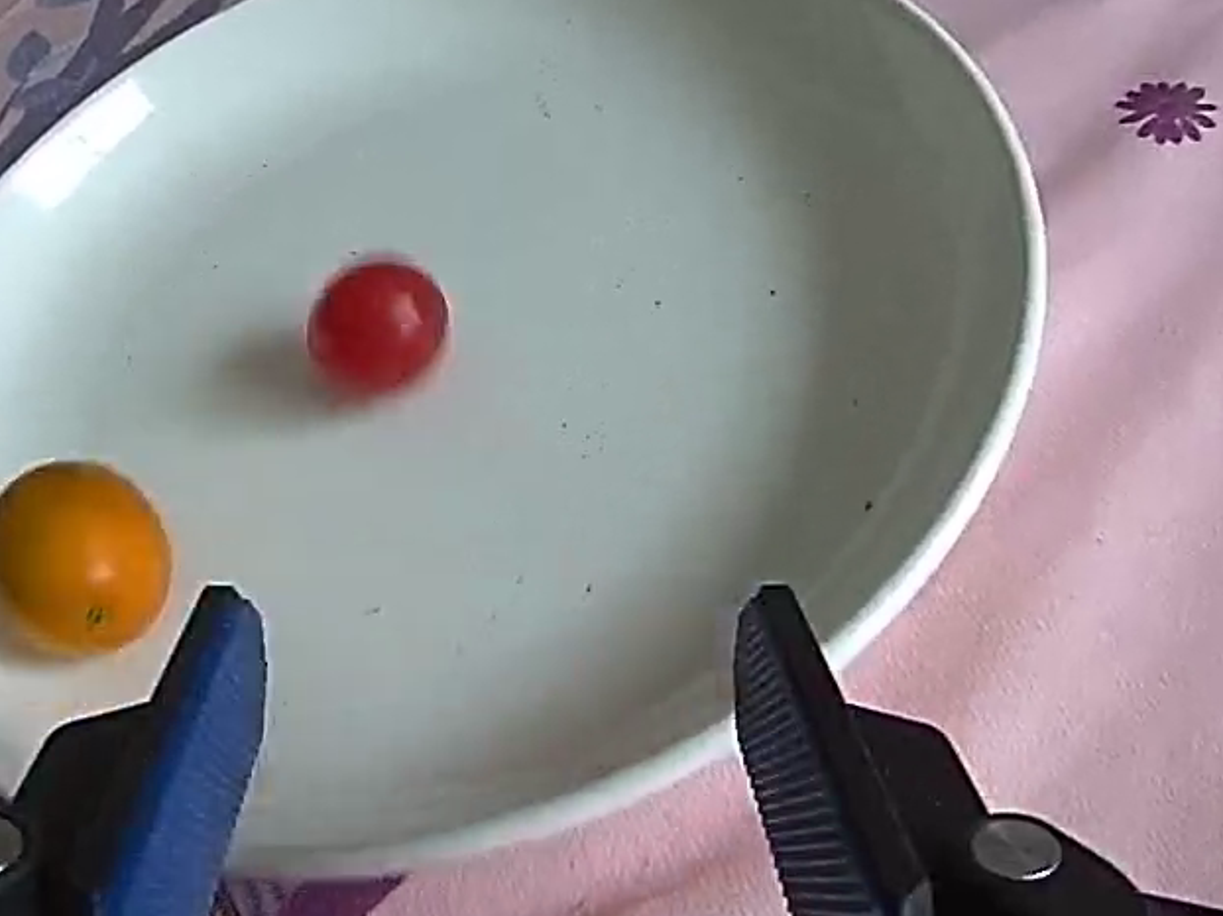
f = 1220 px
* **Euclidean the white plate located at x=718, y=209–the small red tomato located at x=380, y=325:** 8.1 centimeters
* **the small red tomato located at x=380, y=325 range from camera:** 24.5 centimeters
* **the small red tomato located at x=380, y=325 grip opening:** 3.0 centimeters
